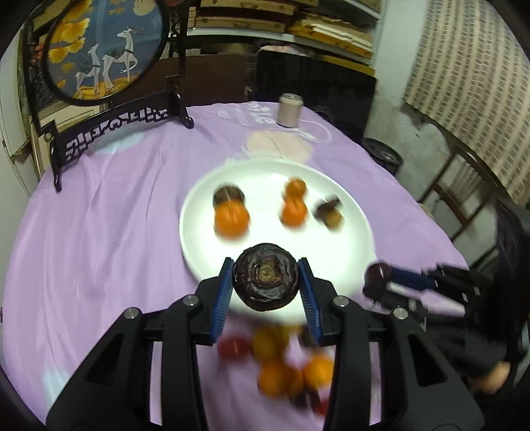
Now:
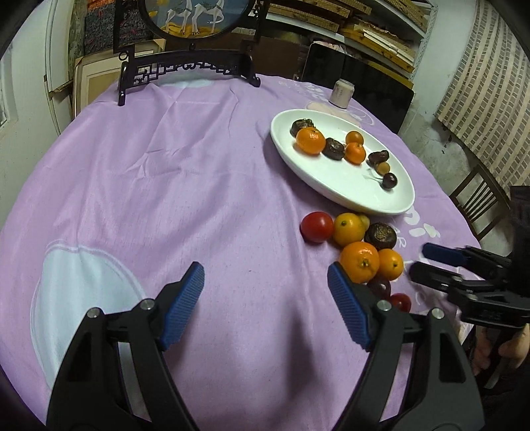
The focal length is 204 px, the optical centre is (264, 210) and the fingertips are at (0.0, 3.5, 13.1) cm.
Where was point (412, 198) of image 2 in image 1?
[370, 252]
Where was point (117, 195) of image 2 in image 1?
[68, 320]
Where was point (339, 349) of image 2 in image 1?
out of view
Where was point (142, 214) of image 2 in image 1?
[89, 341]
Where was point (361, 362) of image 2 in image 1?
out of view
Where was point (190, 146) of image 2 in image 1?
[110, 257]
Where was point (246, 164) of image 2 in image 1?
[163, 270]
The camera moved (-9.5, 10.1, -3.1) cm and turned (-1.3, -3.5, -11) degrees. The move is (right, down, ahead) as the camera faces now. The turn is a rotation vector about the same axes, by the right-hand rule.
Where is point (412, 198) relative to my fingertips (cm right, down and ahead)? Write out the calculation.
Same point in image 1: (370, 252)
Lens distortion: too large to triangulate
Depth by eye ≈ 25.0 cm
Right of the camera ≈ 22.4 cm
Down from the camera ≈ -1.9 cm
From the fingertips = (right, down, depth) - fingertips = (22.4, -1.9, 25.0) - (0.0, 3.5, 13.1) = (22.4, -5.4, 11.9) cm
Between the fingers? no
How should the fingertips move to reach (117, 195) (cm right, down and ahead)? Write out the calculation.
Same point in image 1: (68, 320)
Lens distortion: too large to triangulate
Depth by eye ≈ 17.5 cm
Right of the camera ≈ -15.6 cm
Down from the camera ≈ -1.6 cm
From the fingertips = (right, down, depth) - fingertips = (-15.6, -1.6, 17.5) - (0.0, 3.5, 13.1) = (-15.6, -5.1, 4.4) cm
Between the fingers? no
